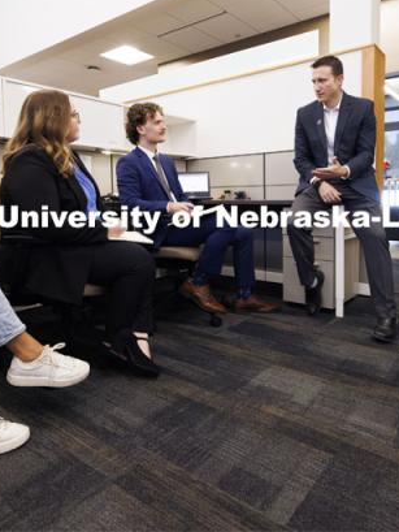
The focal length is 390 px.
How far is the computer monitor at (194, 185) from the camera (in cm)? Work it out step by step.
Endpoints: (180, 184), (210, 184)
Actual span ≈ 26.4 cm
Span in pixels = 210 - 180 = 30 px
Depth = focal length · actual span / span in pixels = 390 · 26.4 / 30 = 343.2 cm
